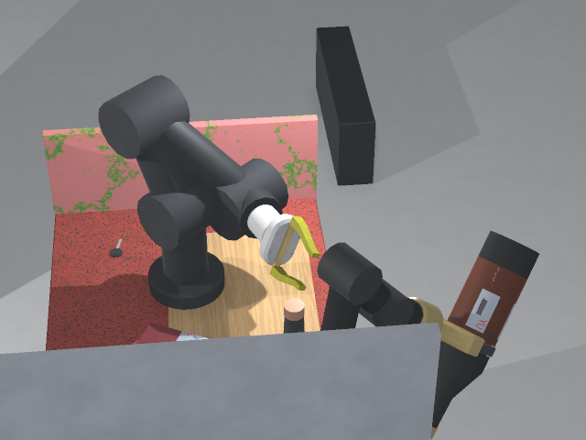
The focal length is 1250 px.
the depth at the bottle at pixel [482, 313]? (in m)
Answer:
1.72
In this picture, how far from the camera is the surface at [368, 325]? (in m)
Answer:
3.44
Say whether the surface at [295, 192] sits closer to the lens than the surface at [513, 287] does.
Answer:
No
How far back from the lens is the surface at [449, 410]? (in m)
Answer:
3.20
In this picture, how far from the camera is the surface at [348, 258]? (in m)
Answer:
1.47
